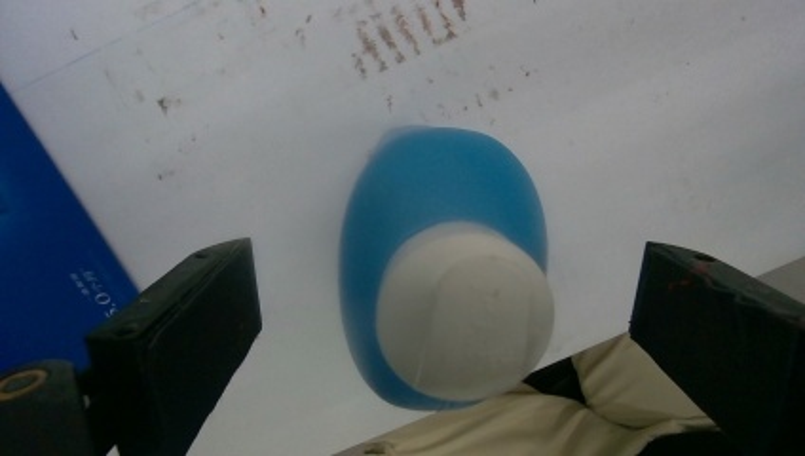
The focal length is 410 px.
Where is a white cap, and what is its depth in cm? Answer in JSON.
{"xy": [466, 303], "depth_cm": 6.5}
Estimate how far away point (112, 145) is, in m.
0.239
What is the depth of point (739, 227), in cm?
28.1
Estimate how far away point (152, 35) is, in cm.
22.8
